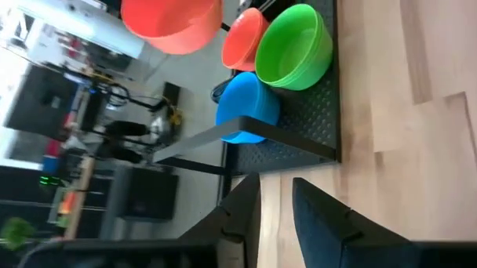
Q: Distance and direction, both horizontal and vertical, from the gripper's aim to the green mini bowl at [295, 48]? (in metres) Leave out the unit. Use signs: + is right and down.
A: 0.057, -0.060
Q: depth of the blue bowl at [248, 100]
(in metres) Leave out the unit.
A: 0.469
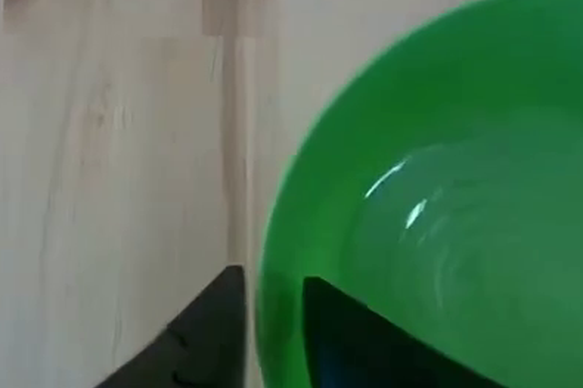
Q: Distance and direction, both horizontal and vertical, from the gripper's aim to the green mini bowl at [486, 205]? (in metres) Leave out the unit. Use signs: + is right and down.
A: 0.058, -0.014
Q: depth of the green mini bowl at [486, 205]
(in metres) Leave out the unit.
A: 0.126
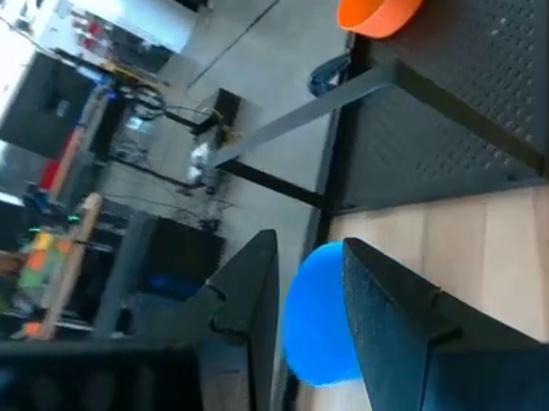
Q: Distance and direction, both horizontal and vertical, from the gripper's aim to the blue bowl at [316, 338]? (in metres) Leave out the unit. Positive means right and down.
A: 0.030, 0.218
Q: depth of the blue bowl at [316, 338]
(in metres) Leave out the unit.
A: 0.394
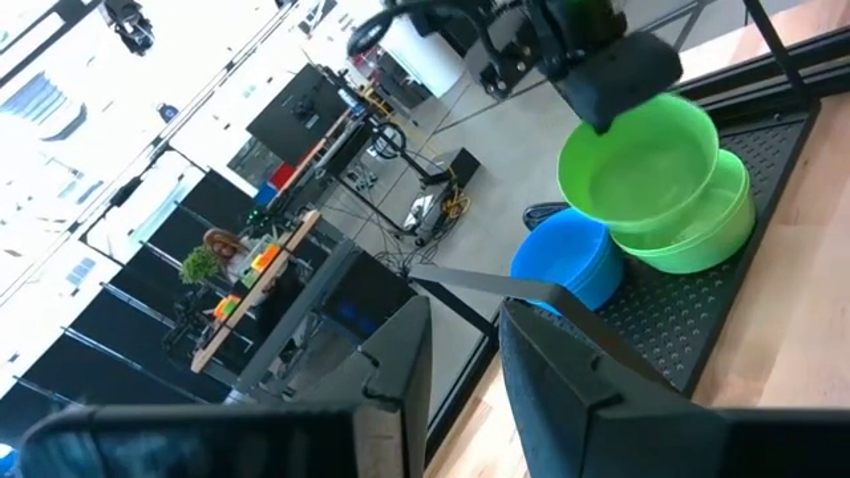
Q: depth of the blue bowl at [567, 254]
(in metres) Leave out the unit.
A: 0.503
